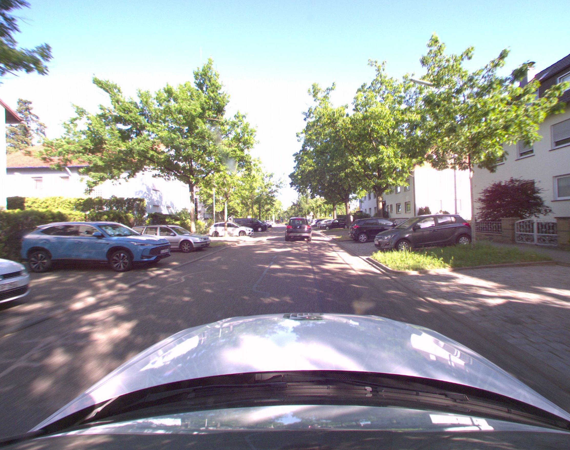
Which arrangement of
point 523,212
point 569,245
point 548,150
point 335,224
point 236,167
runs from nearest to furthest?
point 569,245 < point 523,212 < point 548,150 < point 236,167 < point 335,224

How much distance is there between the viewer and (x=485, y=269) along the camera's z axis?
6.22 meters

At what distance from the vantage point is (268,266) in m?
8.07

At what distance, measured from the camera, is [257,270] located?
740cm

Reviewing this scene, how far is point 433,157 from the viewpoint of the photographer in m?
9.29

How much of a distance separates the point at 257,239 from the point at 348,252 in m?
10.1

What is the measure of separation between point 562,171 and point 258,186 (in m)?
33.7

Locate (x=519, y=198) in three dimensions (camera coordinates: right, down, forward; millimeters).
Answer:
(11363, -1271, 11368)

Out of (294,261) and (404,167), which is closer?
(294,261)

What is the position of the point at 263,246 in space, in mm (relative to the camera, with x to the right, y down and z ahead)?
(-1210, 1210, 14252)

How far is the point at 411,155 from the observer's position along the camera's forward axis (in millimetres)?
8734

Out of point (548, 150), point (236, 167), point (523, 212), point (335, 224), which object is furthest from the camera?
point (335, 224)

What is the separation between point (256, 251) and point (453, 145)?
28.7ft

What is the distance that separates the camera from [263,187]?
44081 mm

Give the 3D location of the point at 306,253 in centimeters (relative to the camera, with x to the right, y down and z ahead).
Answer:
(98, 124, 1105)

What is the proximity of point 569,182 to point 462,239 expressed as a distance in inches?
333

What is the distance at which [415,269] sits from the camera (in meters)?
6.61

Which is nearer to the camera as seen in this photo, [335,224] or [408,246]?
[408,246]

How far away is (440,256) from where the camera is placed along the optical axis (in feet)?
24.4

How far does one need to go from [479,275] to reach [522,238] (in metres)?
6.66

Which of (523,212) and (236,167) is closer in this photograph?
(523,212)

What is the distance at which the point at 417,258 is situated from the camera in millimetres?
7650

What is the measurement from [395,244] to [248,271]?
6.10 metres
